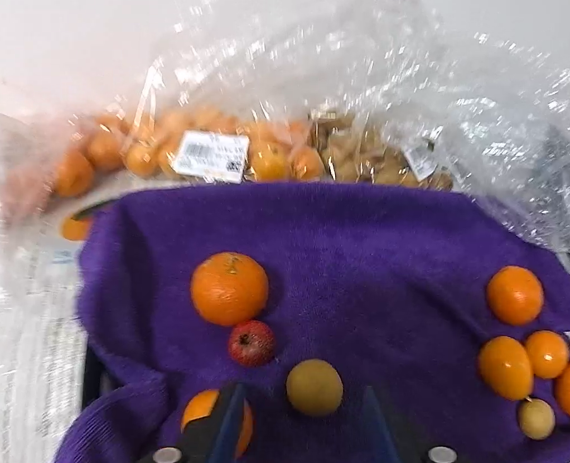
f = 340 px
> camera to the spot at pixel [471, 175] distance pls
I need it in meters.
0.257 meters
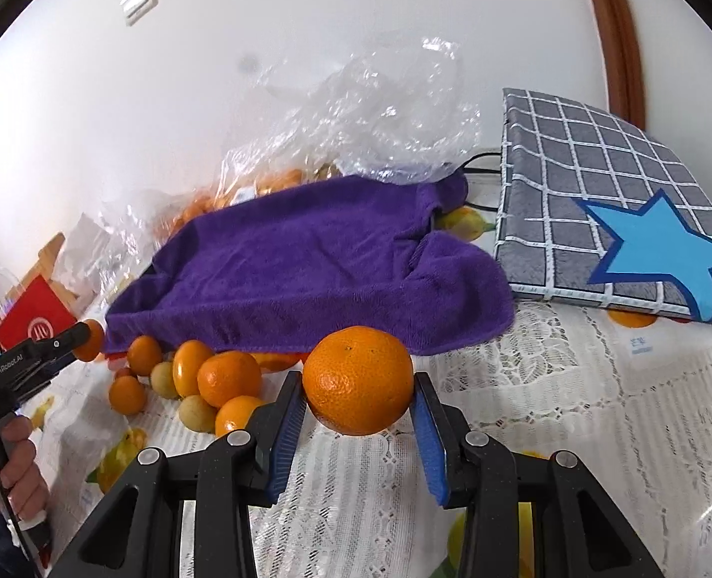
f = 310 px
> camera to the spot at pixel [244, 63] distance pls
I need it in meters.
0.401 meters
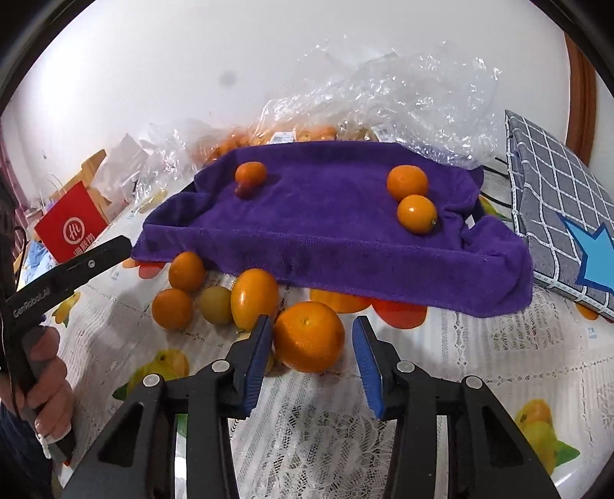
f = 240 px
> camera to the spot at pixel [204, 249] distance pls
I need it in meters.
0.186 meters
